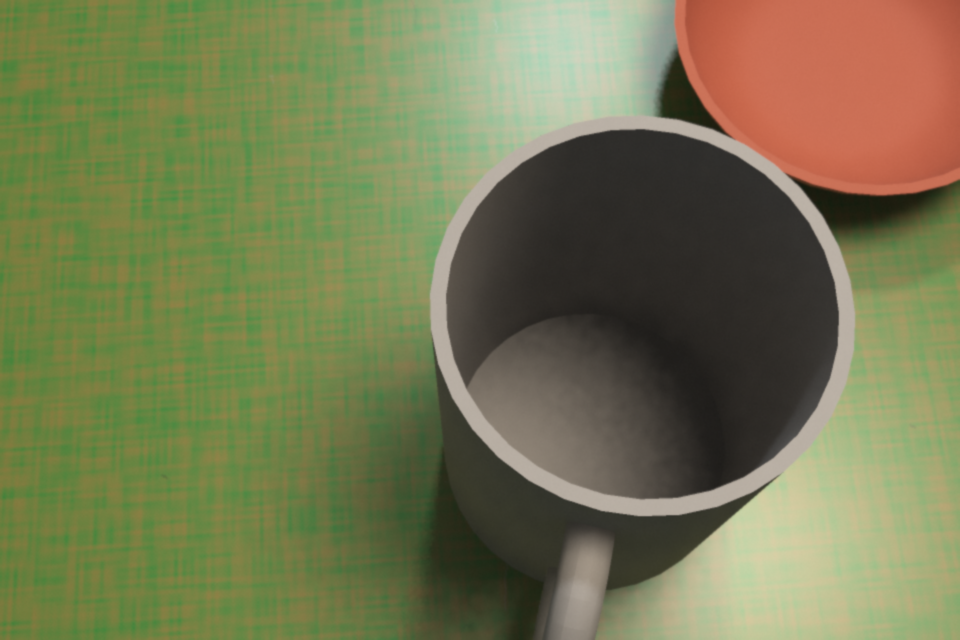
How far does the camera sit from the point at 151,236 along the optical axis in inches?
14.04

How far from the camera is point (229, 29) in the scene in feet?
1.246

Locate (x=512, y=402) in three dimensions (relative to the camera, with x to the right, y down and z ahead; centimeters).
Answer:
(0.9, 2.3, 33.6)

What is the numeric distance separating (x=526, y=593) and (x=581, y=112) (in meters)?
0.146

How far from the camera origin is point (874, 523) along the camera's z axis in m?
0.330

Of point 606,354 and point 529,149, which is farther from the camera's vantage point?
point 606,354

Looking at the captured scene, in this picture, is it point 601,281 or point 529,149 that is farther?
point 601,281

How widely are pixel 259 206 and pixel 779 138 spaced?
0.156 meters

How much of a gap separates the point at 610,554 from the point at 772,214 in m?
0.076

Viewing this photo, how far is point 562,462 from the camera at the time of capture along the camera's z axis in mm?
331

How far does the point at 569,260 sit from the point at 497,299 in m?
0.021

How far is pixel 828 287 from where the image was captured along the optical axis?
234mm

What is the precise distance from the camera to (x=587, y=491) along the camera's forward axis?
0.217m

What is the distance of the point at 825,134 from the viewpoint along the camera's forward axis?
1.194 ft

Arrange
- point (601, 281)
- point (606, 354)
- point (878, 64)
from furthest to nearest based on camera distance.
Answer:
1. point (878, 64)
2. point (606, 354)
3. point (601, 281)

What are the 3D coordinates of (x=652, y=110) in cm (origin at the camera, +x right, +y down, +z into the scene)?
(5.3, -6.4, 37.1)

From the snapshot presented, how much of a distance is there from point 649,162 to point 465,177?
0.385ft

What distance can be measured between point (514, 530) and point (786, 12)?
0.649 ft

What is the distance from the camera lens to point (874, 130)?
0.364 m

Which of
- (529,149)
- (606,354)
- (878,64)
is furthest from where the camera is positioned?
(878,64)

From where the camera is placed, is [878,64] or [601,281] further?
[878,64]

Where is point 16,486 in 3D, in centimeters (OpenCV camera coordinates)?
(-12.7, 4.6, 33.2)

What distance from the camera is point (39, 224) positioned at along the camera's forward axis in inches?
14.09
